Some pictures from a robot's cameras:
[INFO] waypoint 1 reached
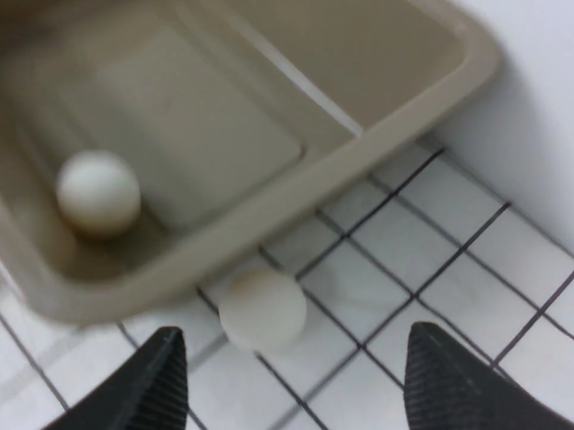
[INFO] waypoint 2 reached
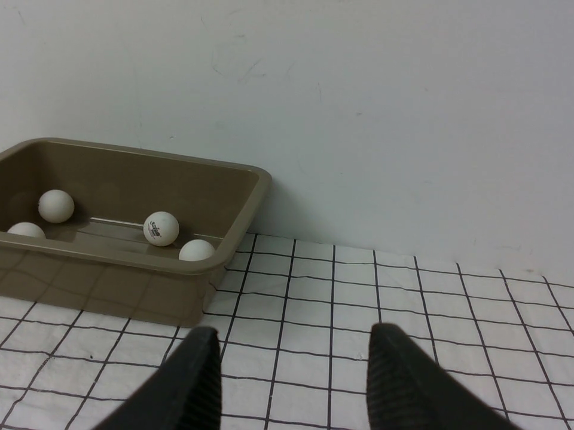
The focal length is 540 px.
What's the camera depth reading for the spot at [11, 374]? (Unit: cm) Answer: 45.3
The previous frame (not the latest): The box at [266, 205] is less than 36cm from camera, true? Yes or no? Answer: yes
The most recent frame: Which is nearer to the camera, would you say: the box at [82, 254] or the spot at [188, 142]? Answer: box at [82, 254]
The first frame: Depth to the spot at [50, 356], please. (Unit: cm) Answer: 26.7
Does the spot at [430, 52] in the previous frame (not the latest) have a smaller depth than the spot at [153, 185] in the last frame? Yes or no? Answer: yes
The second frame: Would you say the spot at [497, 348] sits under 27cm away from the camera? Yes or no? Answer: no
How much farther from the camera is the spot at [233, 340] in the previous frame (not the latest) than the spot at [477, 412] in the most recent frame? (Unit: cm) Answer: 17.4
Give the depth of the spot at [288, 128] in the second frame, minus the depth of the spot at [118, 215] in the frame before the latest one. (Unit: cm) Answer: 33.7
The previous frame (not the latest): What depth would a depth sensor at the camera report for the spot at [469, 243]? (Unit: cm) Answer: 30.1
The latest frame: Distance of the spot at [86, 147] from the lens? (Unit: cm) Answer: 65.2
